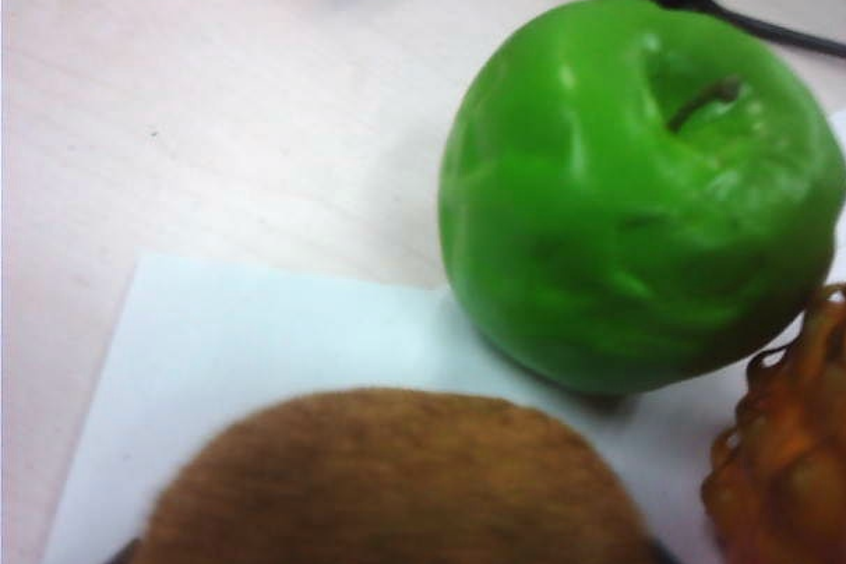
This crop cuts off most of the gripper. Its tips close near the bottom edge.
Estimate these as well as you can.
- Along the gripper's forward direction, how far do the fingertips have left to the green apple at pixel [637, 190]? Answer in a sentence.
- Along where the gripper points, the separation between its tips and the green apple at pixel [637, 190] is 32 mm.
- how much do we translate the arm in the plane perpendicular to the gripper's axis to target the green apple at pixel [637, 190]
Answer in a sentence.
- To point right at the green apple at pixel [637, 190], I need to shift 37 mm to the right and 44 mm up.
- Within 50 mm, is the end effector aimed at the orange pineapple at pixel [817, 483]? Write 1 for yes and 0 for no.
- 0
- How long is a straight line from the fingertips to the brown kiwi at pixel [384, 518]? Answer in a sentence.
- The brown kiwi at pixel [384, 518] lies roughly 21 mm from the fingertips.
